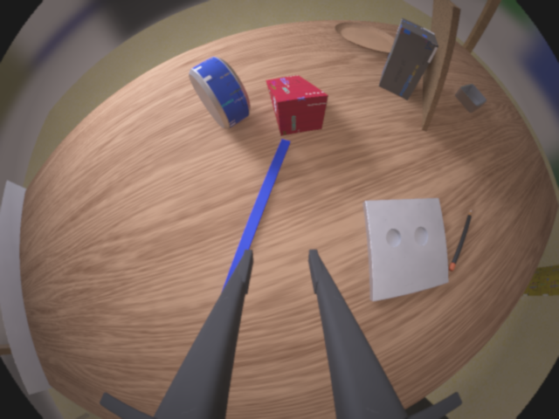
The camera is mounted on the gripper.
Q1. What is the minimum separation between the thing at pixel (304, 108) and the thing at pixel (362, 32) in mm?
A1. 157

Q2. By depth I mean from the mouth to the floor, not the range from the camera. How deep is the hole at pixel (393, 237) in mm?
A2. 6

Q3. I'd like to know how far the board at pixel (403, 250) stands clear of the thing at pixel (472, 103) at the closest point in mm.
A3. 257

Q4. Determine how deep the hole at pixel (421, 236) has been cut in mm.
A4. 4

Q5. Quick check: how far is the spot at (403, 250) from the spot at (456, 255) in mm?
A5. 85

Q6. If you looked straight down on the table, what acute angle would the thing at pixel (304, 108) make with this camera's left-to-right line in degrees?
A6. 79

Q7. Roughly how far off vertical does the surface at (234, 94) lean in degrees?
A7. 25

